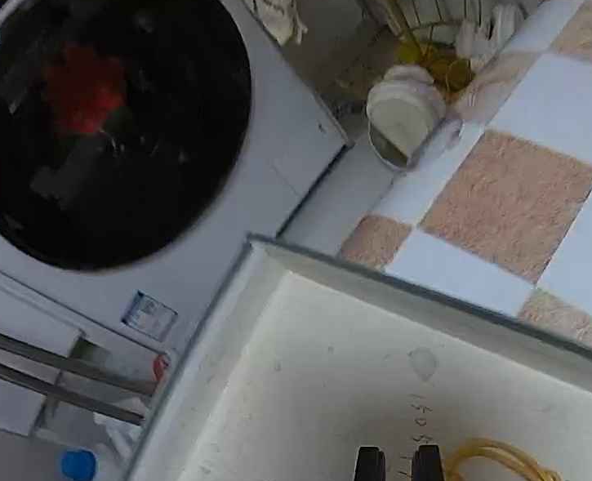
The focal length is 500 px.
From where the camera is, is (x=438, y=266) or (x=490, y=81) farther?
(x=490, y=81)

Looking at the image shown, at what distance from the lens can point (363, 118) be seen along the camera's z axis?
1.176 m

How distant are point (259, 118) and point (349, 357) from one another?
2.549 feet

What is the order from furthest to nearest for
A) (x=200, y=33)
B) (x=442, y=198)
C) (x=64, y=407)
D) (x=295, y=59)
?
(x=295, y=59), (x=64, y=407), (x=200, y=33), (x=442, y=198)

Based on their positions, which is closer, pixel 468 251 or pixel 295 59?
pixel 468 251

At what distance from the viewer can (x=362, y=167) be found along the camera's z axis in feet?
3.595

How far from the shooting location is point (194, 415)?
232mm

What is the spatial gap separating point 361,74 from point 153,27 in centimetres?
67.7

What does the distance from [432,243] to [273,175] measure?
0.799 m

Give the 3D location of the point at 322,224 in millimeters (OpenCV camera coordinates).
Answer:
(56, -33, 1066)

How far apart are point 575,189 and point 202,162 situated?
0.749 metres

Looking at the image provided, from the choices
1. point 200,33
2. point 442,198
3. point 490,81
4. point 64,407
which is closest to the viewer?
point 442,198

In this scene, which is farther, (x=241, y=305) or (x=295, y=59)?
(x=295, y=59)

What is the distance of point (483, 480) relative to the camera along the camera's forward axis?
6.11 inches

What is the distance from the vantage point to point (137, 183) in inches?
31.97

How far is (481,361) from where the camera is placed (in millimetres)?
180

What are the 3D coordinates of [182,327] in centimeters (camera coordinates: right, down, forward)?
(-23.0, 16.5, 98.2)

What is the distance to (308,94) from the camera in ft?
3.251

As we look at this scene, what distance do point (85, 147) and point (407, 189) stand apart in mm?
624

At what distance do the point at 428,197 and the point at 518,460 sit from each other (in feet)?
0.433

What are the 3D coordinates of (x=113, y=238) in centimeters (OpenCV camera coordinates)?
(-31.0, -1.3, 81.9)

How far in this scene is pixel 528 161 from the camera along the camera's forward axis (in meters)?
0.219

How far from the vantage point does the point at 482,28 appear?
0.812 metres
